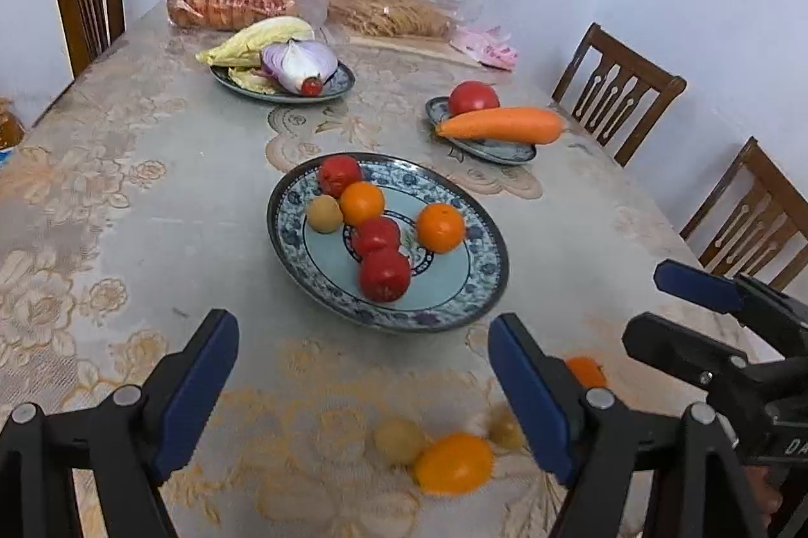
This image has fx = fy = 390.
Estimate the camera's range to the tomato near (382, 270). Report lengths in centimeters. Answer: about 22.3 centimeters
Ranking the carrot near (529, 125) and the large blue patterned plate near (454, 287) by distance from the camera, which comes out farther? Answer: the carrot
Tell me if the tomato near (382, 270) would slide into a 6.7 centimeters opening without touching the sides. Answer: yep
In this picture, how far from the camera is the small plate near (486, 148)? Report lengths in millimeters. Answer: about 437 millimeters
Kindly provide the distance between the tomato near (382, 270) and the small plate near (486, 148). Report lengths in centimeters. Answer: about 27.4 centimeters
